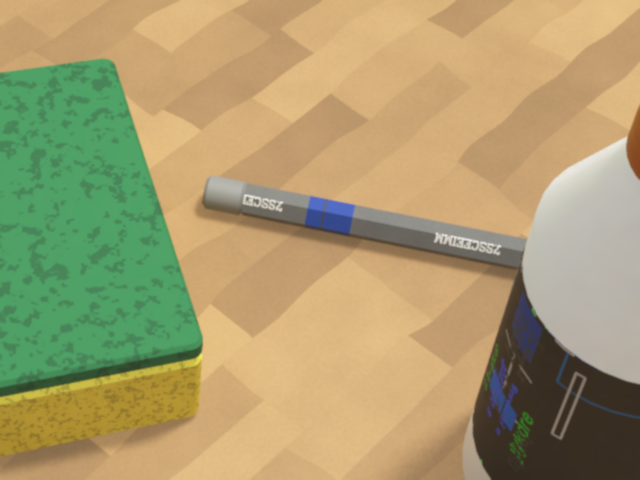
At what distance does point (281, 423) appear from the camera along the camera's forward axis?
0.376m

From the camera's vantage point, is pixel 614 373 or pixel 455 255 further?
pixel 455 255

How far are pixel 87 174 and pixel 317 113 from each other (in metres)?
0.094

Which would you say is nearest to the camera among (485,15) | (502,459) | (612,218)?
(612,218)

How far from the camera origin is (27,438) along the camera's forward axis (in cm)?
35.7

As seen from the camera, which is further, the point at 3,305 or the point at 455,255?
the point at 455,255

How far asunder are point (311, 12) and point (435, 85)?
50 millimetres

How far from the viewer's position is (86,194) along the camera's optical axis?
0.377 metres

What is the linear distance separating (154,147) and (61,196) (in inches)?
2.49

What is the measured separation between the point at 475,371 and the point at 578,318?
0.099 meters

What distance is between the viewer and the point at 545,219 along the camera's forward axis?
0.305 m

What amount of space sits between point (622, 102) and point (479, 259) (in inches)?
3.54

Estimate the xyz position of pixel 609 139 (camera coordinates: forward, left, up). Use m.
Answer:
(0.455, -0.090, 0.031)

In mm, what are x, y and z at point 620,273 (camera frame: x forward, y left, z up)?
(289, -59, -7)

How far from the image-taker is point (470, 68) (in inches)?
18.52

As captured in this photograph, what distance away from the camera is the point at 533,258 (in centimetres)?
30.7

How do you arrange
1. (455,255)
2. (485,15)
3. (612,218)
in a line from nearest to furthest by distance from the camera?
(612,218) < (455,255) < (485,15)

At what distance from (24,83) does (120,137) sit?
0.108 ft

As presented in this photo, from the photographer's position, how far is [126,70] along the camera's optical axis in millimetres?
454

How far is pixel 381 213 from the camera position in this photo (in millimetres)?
414

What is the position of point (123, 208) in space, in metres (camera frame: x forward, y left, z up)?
(0.375, 0.050, 0.008)

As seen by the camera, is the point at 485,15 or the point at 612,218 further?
the point at 485,15

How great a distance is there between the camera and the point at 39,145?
387 millimetres
